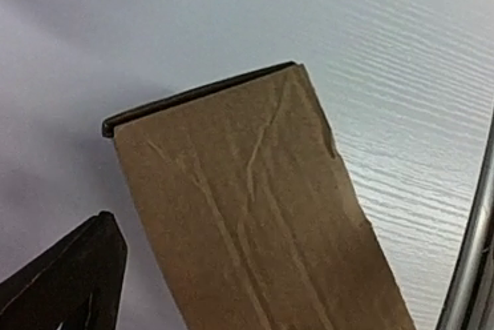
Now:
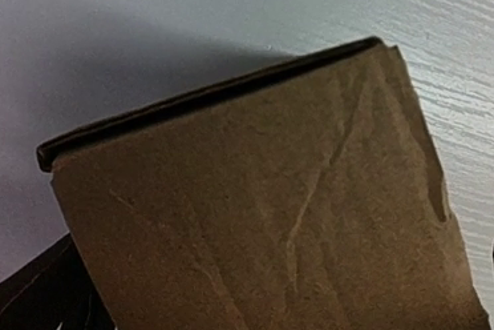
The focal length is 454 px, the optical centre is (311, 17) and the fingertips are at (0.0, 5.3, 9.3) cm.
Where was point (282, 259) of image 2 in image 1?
[245, 179]
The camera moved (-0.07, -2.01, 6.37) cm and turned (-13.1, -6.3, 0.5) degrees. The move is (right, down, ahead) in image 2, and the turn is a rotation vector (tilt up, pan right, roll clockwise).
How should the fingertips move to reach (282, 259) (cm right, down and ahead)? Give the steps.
Match in image 1: (245, 179)
Lens distortion: noticeable, but triangulation still works here
With the camera's turn undone = (245, 179) rotated by (13.1, 6.3, -0.5) degrees = (299, 68)
Disparity in y = 68 − 259 = -191 px
Pixels from centre = 68 − 17 = 51 px
Depth = (focal length × move down − pixels from centre × move ahead) / disparity = (454 × (-2.01) − 51 × 6.37) / (-191) = (-912.54 − 324.87) / (-191) = -1237.41 / (-191) = 6.5 cm
Right of the camera ≈ -0.4 cm
Down from the camera ≈ 3.8 cm
From the fingertips = (right, down, depth) − fingertips = (-0.4, 3.8, 6.5) − (0.0, 5.3, 9.3) = (-0.4, -1.5, -2.8) cm
If I closed now, would that point be between the fingertips? no
